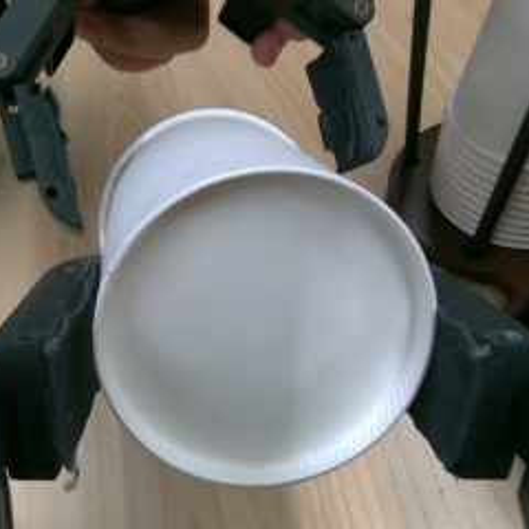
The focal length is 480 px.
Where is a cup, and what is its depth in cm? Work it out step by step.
Position in the image: (265, 340)
Opposite edges: (99, 289), (434, 308)
Size in the image = sqrt((434 - 99)**2 + (308 - 289)**2) = 336 px
Physical size ~ 5.4 cm
Distance = focal length * physical size / size in the image = 480 * 5.4 / 336 = 7.7 cm
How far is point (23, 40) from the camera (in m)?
0.131
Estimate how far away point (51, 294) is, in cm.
8.1
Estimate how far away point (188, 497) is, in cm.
19.5
